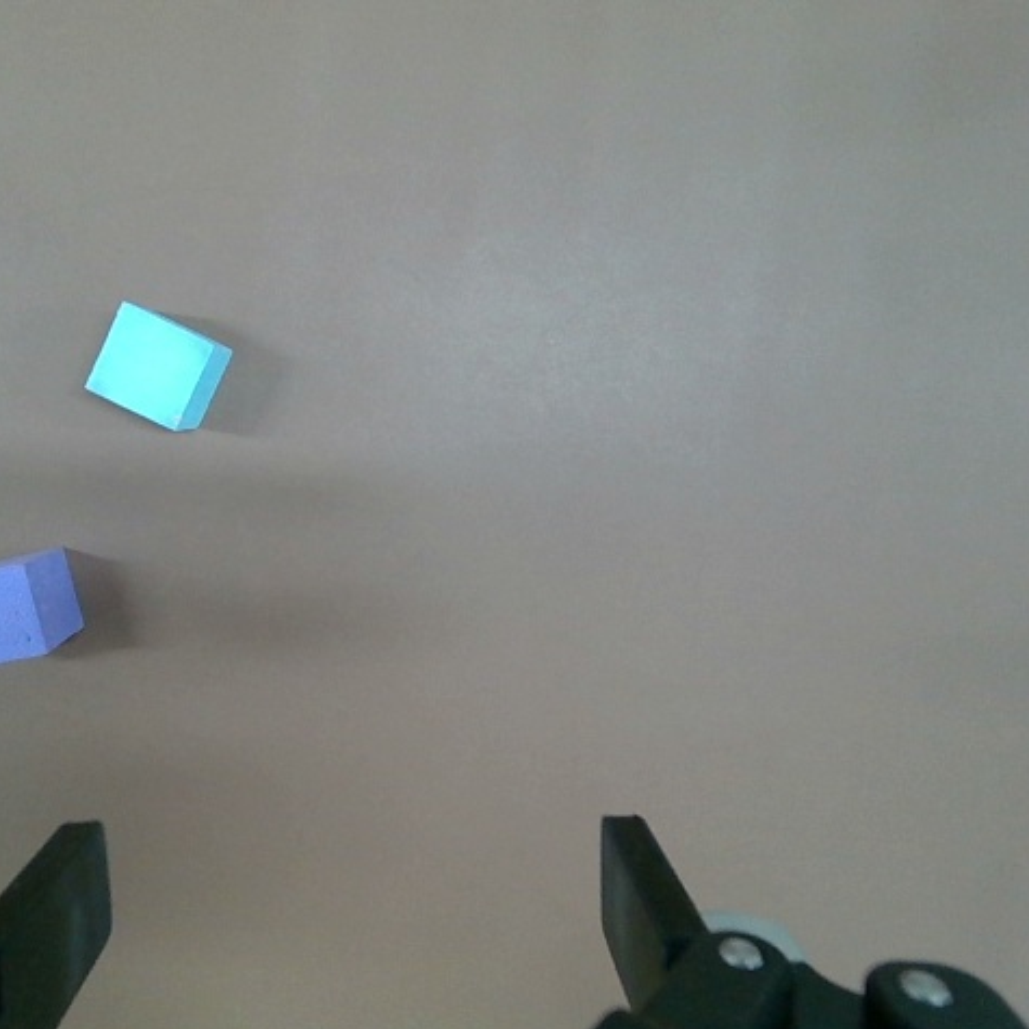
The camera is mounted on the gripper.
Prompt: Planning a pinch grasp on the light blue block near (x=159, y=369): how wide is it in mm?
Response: 72 millimetres

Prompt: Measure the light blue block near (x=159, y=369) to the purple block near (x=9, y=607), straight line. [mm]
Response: 177 millimetres

